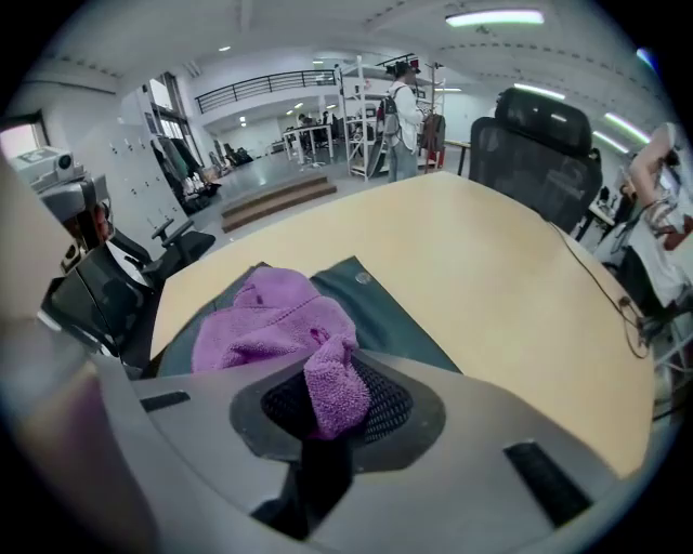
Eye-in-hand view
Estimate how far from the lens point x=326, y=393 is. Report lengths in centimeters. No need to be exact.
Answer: 8 cm.
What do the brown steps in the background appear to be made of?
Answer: The brown steps appear to be made of wood.
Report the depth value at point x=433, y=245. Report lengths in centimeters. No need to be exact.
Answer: 26 cm.
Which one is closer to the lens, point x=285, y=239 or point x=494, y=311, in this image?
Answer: Point x=494, y=311.
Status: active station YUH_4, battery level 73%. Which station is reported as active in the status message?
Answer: The active station is YUH_4.
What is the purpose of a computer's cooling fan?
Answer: A cooling fan moves air to carry heat away from the computer's components.
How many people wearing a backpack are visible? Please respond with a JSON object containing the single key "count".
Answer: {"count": 1}
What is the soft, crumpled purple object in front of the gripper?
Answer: A purple cloth
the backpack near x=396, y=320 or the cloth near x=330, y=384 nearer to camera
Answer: The cloth.
